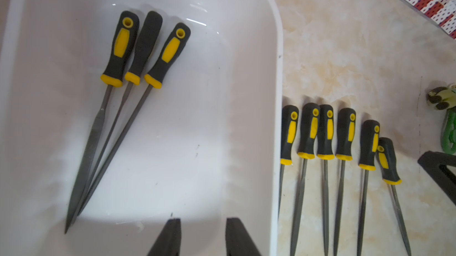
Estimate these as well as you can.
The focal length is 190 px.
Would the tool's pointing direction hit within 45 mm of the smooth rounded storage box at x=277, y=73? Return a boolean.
false
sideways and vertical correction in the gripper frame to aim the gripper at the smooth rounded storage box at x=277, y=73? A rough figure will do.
Shift 0.06 m to the right and 0.06 m up.
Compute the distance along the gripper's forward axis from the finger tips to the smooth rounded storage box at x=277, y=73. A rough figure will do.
0.08 m along the approach axis.
